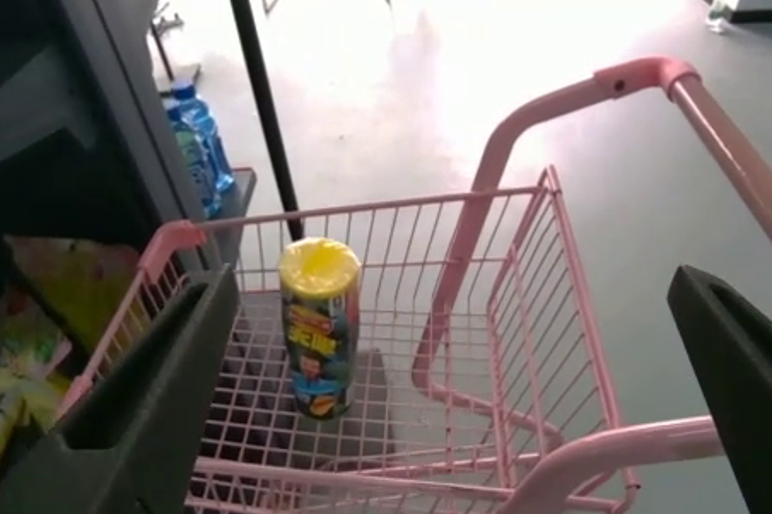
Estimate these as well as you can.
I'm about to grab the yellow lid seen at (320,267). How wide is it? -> 0.068 meters
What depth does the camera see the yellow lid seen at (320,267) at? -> 0.472 meters
